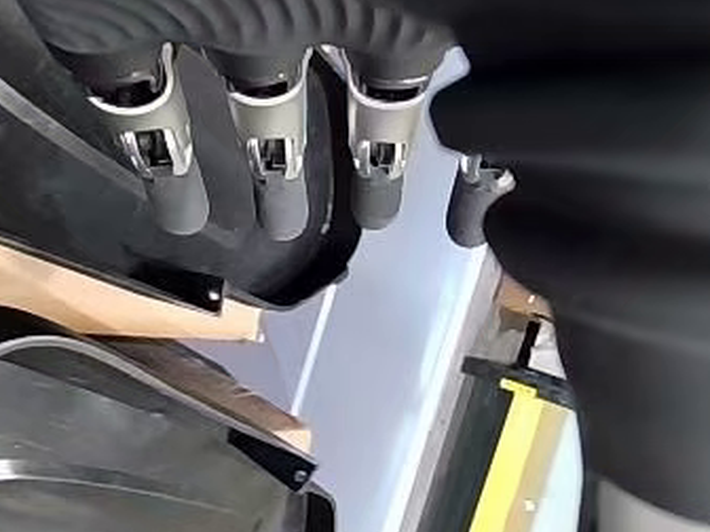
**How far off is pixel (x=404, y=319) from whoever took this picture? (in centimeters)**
That's 44.3cm.

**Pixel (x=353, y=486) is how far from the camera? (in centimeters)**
Estimated at 41.9cm.

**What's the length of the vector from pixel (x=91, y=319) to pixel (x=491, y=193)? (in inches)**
Just about 9.0in.

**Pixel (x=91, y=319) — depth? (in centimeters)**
31.2cm.

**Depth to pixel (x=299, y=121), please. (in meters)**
Depth: 0.160m.

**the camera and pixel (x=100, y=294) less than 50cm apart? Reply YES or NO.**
YES

